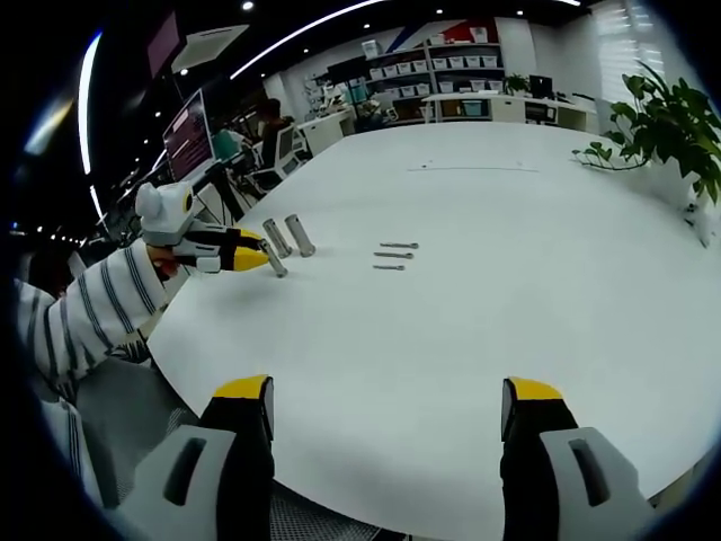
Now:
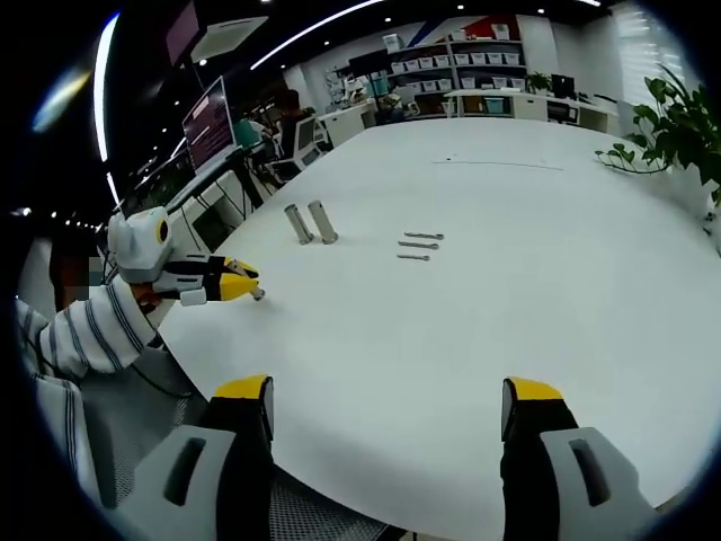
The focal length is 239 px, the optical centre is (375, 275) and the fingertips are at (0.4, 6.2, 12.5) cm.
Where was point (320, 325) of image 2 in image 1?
[302, 335]
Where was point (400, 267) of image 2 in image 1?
[377, 276]
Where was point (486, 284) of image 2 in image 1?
[462, 290]
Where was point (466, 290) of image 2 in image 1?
[443, 296]
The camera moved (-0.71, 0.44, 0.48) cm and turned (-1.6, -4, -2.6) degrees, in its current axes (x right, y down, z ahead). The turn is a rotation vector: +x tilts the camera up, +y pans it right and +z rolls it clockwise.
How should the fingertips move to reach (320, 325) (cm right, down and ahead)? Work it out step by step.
Same point in image 1: (302, 335)
Lens distortion: small
Without the rotation = (302, 335) rotated by (1.6, 4, 2.6) degrees = (318, 324)
Disparity in x = 318 - 320 = -2 px, too small to triangulate
Depth ~ 24.3 cm
Right of the camera ~ -5.8 cm
Down from the camera ~ 5.2 cm
Offset = (right, down, depth) - fingertips = (-5.8, 5.2, 24.3) - (0.4, 6.2, 12.5) = (-6.2, -1.0, 11.8) cm
Between the fingers? no
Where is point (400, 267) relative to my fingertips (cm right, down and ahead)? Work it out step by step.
Same point in image 1: (377, 276)
Lens distortion: small
Without the rotation = (377, 276) rotated by (1.6, 4, 2.6) degrees = (394, 270)
Disparity in x = 394 - 400 = -6 px, too small to triangulate
Depth ~ 27.2 cm
Right of the camera = (x - centre x) * depth / focal length = (400 - 375) * 27.2 / 239 = 2.8 cm
Down from the camera = (y - centre y) * depth / focal length = (267 - 275) * 27.2 / 239 = -0.9 cm
Offset = (right, down, depth) - fingertips = (2.8, -0.9, 27.2) - (0.4, 6.2, 12.5) = (2.4, -7.1, 14.7) cm
Between the fingers? no
